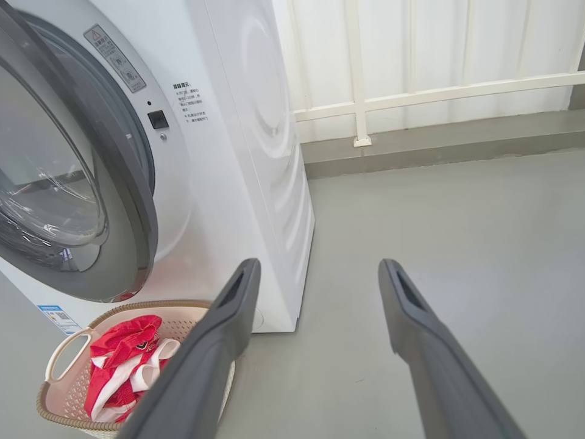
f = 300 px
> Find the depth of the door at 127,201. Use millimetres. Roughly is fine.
362
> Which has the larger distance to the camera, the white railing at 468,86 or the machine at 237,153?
white railing
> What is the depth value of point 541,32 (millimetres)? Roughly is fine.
1067
